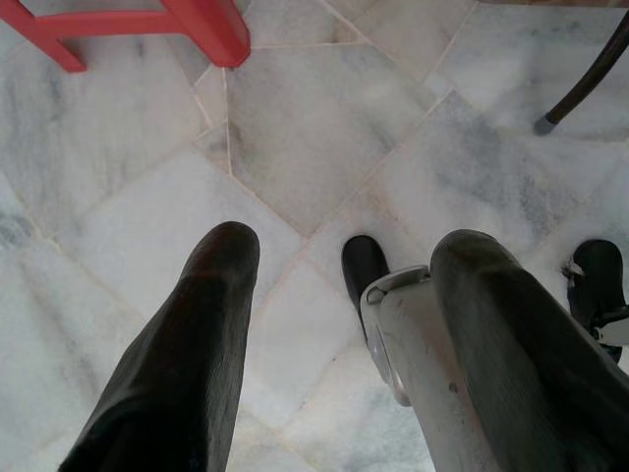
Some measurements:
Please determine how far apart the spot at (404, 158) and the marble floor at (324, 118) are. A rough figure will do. Approx. 6 inches.
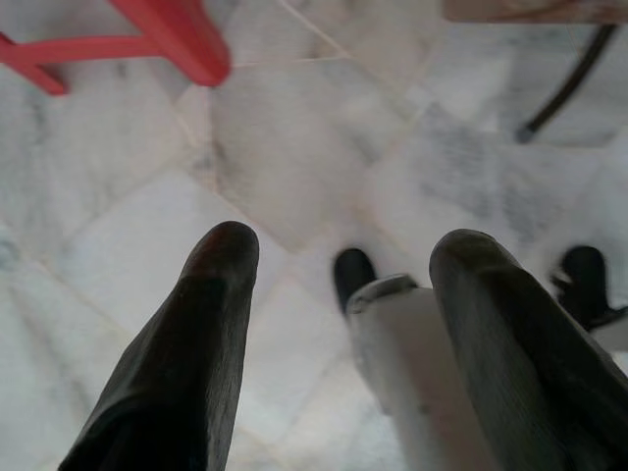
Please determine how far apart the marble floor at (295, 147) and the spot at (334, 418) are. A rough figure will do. Approx. 18 inches.
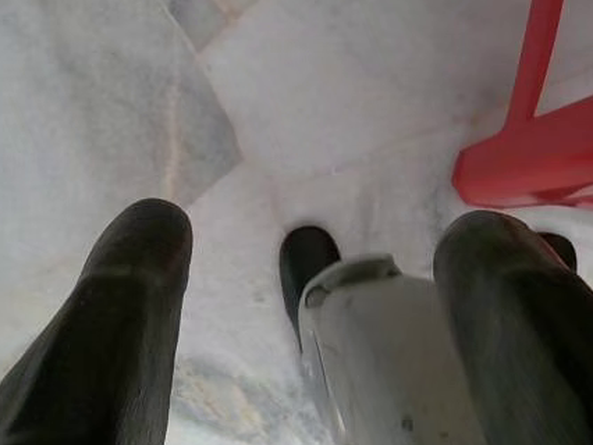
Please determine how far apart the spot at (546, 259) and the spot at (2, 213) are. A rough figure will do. Approx. 27 inches.
